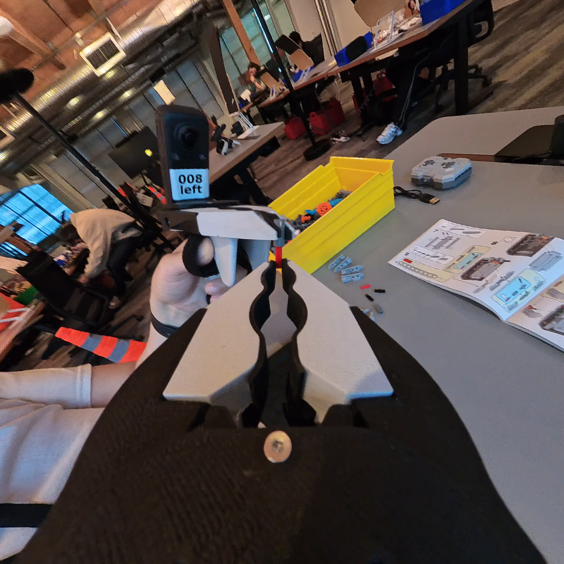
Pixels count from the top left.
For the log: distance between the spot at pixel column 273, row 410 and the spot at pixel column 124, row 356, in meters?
I get 1.228 meters.
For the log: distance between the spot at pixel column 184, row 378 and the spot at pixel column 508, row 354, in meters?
I get 0.332 meters.
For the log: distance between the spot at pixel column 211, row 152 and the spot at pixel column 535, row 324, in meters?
I get 2.609 meters.
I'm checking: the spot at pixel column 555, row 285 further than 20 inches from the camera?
No
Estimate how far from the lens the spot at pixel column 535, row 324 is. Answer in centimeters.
I'd say 25.2 centimeters.
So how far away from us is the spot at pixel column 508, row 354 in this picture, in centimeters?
Estimated at 25.4 centimeters.
